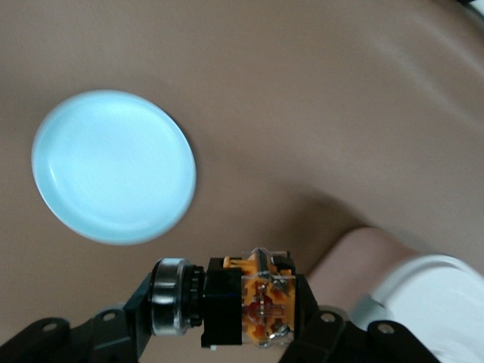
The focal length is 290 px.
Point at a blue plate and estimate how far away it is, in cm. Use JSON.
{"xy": [113, 178], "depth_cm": 36.7}
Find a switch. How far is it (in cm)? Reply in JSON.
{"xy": [227, 303], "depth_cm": 12.8}
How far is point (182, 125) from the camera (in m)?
0.37
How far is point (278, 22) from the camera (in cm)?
35.4
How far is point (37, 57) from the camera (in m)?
0.32
